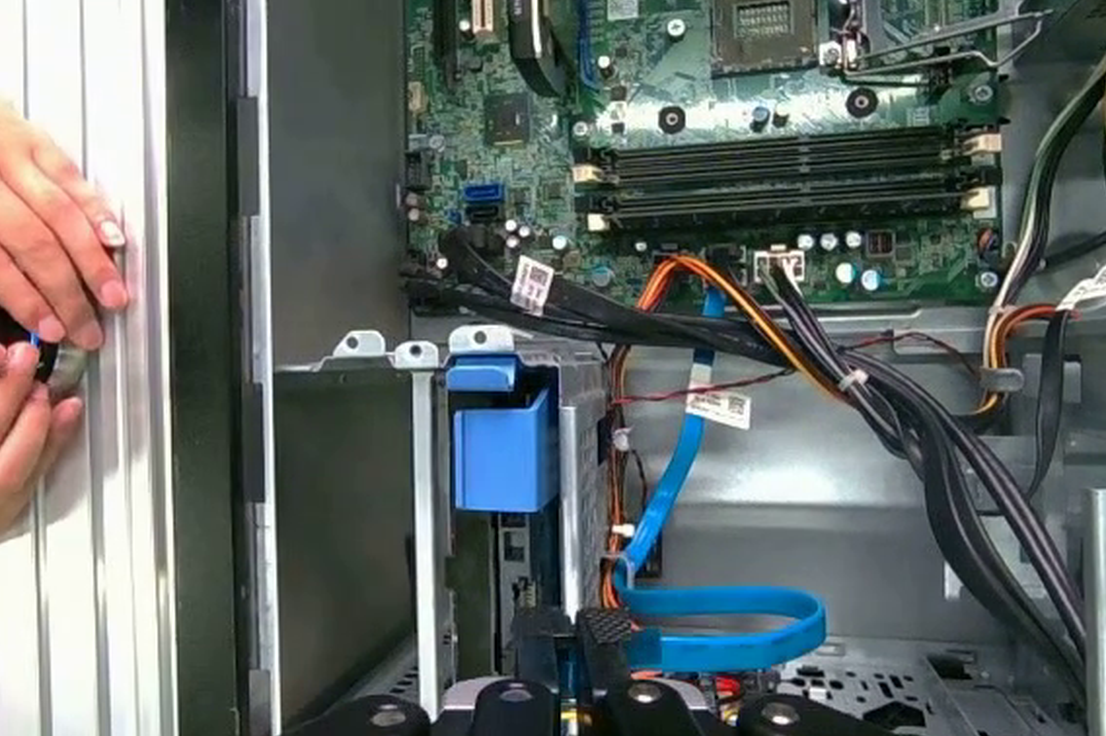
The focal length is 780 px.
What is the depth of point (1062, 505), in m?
0.242
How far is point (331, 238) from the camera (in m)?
0.279
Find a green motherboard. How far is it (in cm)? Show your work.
Position in the image: (674, 111)
Endpoints: (409, 86), (1001, 86)
Span in pixels = 1001 - 409 = 592 px
Actual span ≈ 24.4 cm
Depth = focal length * actual span / span in pixels = 780 * 24.4 / 592 = 32.1 cm
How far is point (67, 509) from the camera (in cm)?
42.8
